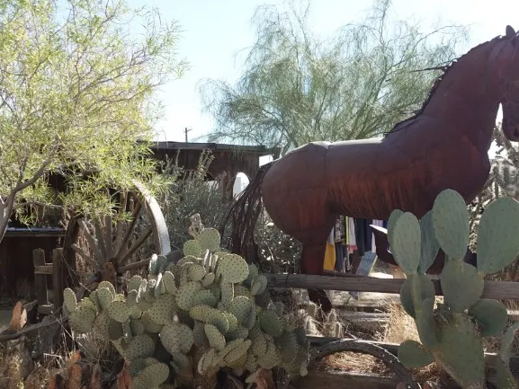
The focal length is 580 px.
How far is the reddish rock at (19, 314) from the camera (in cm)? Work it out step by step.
Edges: (22, 301), (15, 331)
Physical size ≈ 23.8 cm
Size in pixels = √((22 - 15)² + (331 - 301)²) = 31 px
Distance from the camera = focal length · physical size / size in pixels = 580 · 23.8 / 31 = 445.3 cm
